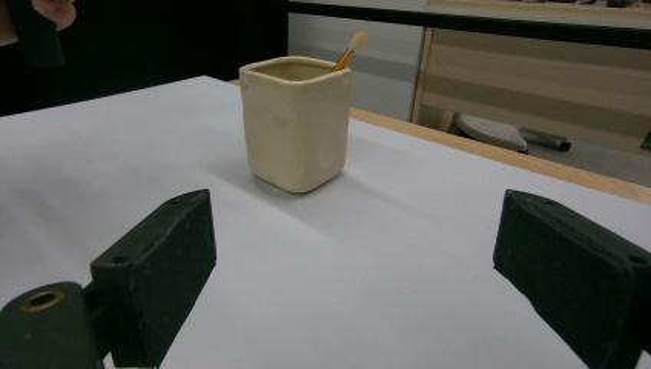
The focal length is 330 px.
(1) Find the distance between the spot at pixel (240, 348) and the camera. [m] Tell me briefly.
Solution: Approximately 0.183 metres.
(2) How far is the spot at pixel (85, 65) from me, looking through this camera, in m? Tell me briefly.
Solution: Maybe 0.974 metres.
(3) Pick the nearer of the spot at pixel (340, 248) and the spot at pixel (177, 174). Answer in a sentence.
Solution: The spot at pixel (340, 248) is the nearer one.
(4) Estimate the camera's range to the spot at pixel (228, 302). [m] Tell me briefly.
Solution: 0.209 metres, roughly.
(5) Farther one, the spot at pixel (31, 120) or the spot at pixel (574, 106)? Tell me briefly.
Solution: The spot at pixel (574, 106).
